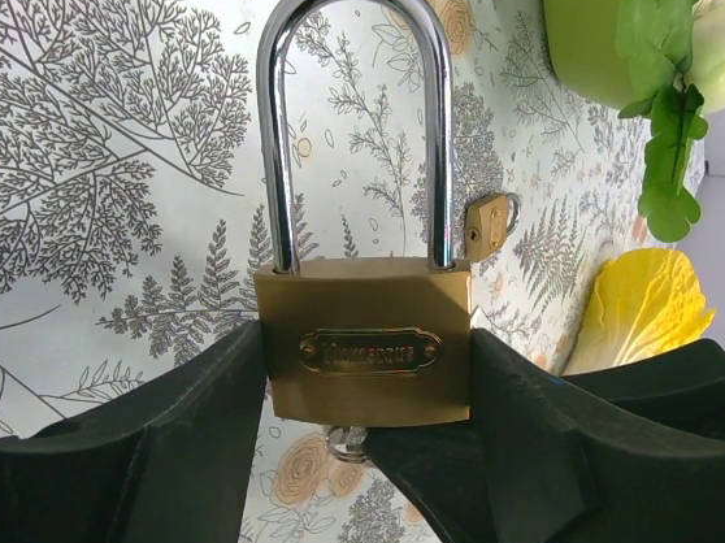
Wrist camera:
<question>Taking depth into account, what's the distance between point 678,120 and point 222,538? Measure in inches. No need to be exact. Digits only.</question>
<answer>11</answer>
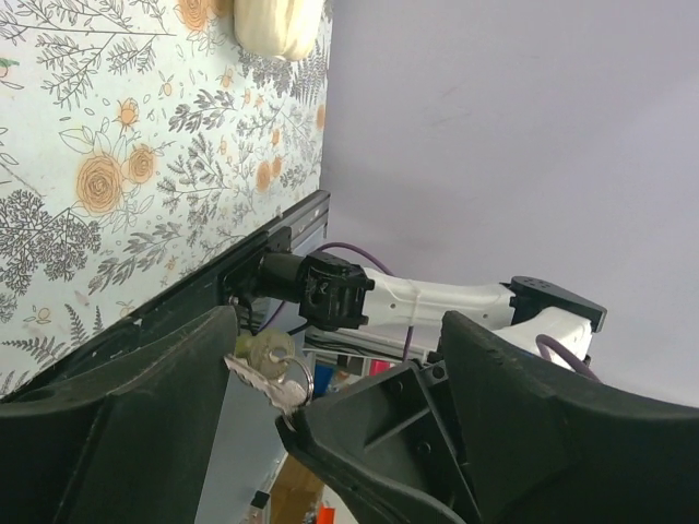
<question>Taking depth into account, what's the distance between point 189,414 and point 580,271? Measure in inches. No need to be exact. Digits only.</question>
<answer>30</answer>
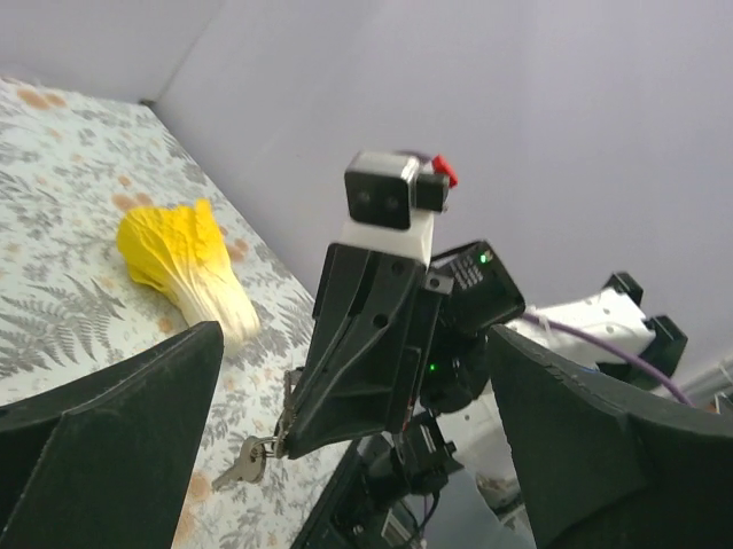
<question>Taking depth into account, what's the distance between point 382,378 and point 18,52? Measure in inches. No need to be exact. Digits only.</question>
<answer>28</answer>
